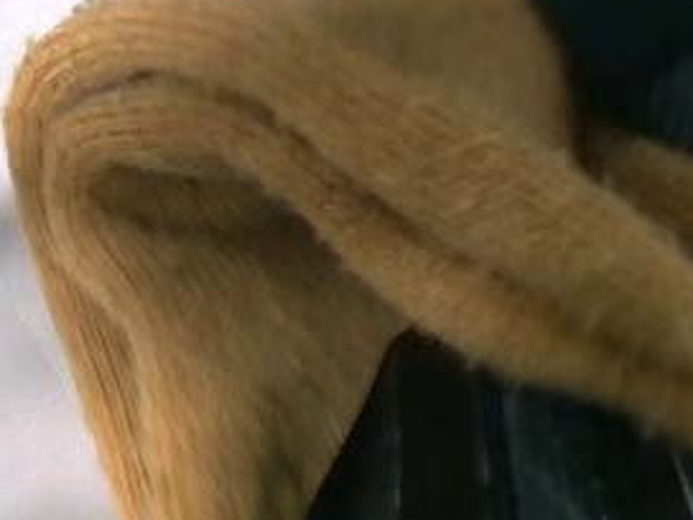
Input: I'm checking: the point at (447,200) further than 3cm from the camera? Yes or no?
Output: yes
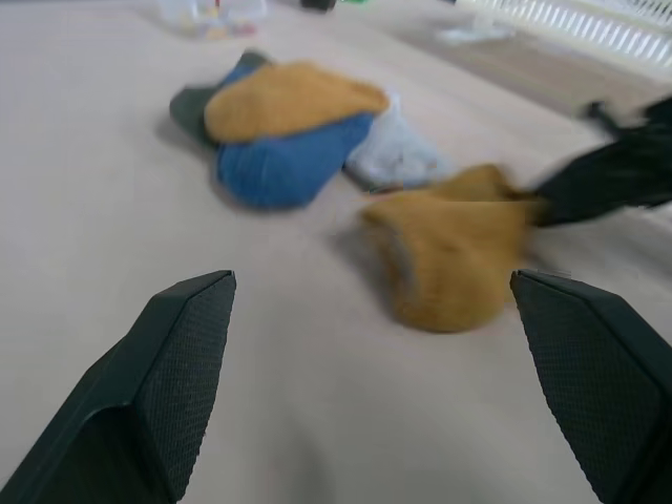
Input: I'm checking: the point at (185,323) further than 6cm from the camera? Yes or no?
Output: yes
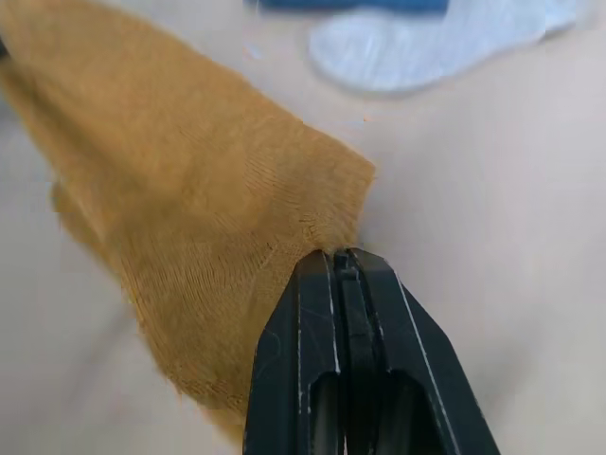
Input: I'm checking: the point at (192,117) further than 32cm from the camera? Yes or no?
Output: no
